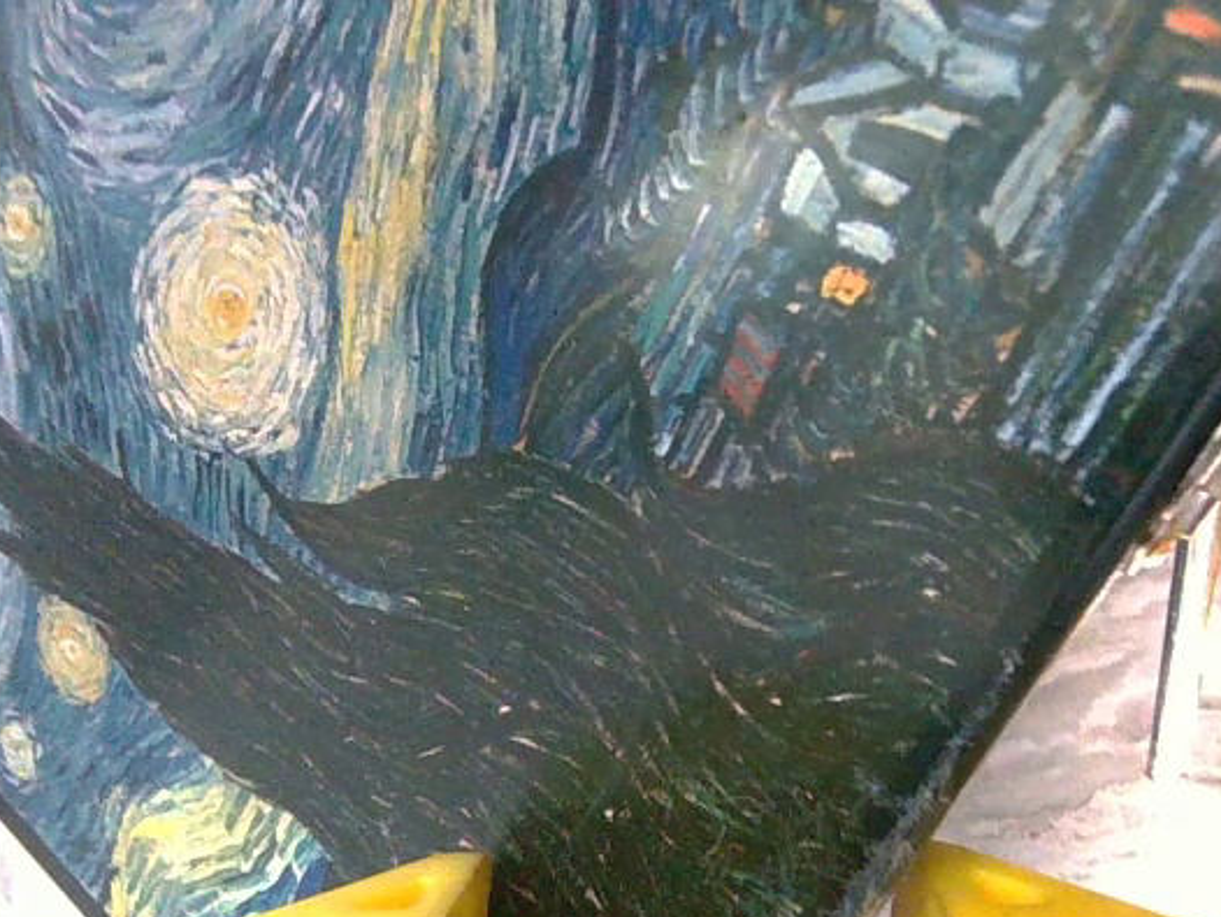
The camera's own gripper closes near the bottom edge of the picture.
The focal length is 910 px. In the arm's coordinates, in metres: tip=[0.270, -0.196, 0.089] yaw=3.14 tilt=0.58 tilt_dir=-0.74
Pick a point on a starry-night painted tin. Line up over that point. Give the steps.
Starry-night painted tin: pixel (507, 465)
Where the gripper would land: (692, 901)
Gap right in the picture ≈ -0.013 m
Gap up in the picture ≈ 0.044 m
Picture right, in the arm's axes = (cos(yaw), sin(yaw)) = (cos(3.14), sin(3.14)) = (-1.000, 0.002)
Picture up, in the arm's axes = (-sin(yaw), cos(yaw)) = (-0.002, -1.000)
Move = gap right * picture right + gap up * picture up = -0.013 * (-1.000, 0.002) + 0.044 * (-0.002, -1.000) = (0.013, -0.044) m
New position = tip + move = (0.270, -0.196) + (0.013, -0.044) = (0.283, -0.240) m
Distance to move = sqrt(0.013^2 + (-0.044)^2) = 0.046 m
Lined up before the move (within 0.02 m)? 0.046 >= 0.02, so no
